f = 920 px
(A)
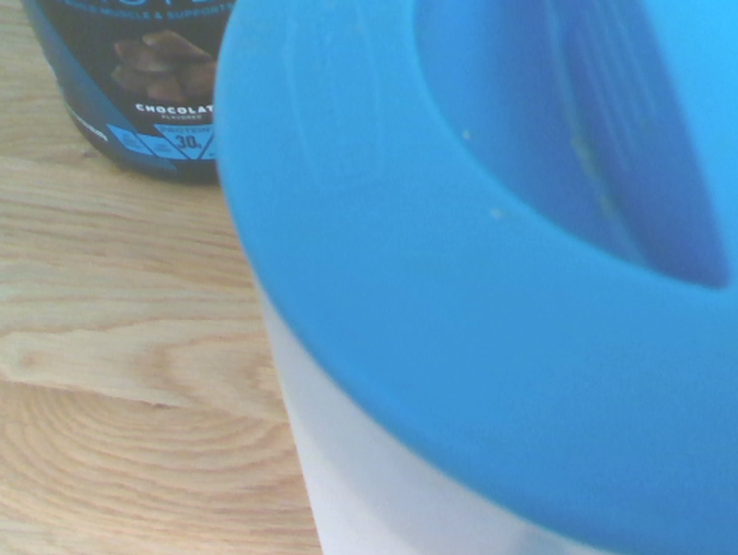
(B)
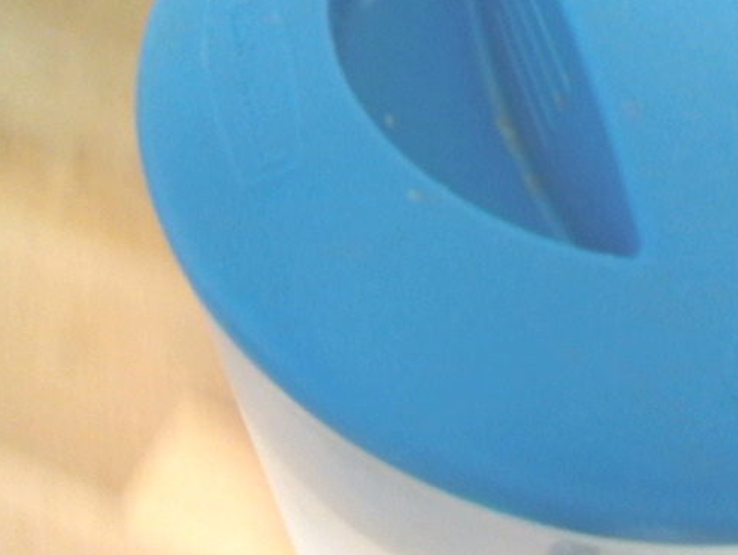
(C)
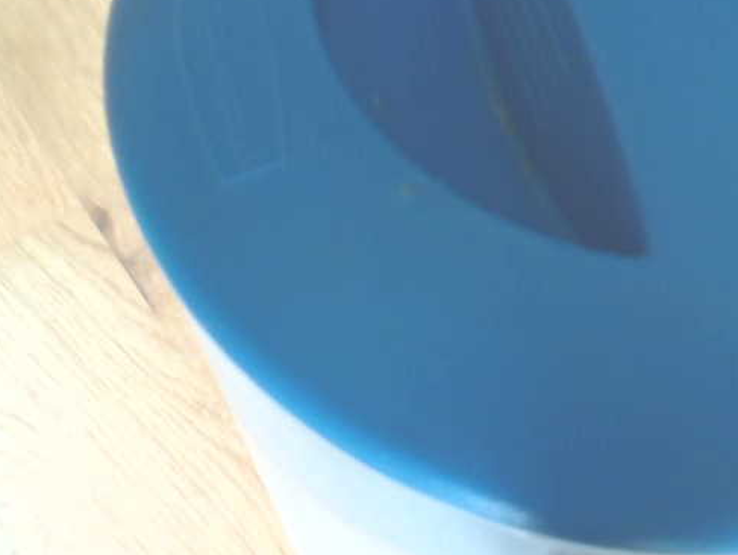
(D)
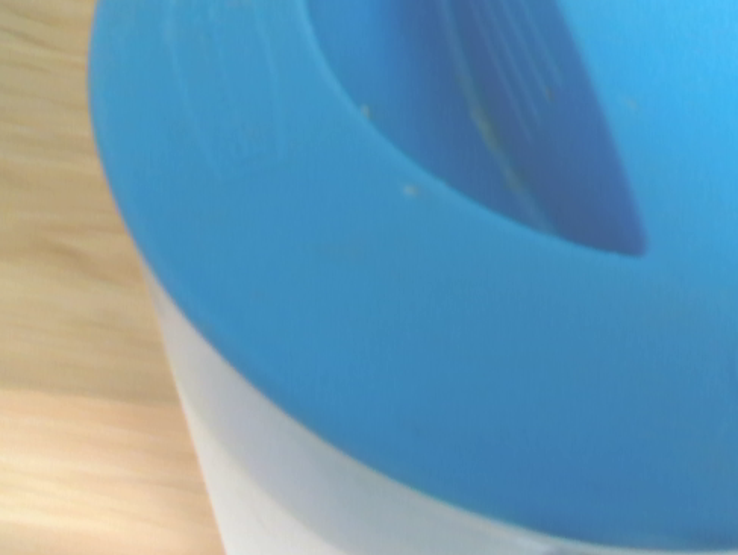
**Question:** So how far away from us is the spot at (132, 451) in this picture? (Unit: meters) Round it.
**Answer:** approx. 0.38 m

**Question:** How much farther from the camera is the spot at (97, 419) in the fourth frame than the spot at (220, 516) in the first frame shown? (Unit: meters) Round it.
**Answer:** 0.06 m

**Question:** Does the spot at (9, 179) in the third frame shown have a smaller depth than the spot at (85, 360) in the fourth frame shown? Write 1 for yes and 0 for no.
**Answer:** 1

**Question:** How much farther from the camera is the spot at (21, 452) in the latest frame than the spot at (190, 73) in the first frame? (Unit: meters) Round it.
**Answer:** 0.05 m

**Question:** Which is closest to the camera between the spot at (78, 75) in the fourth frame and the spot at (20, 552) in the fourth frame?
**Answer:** the spot at (20, 552) in the fourth frame

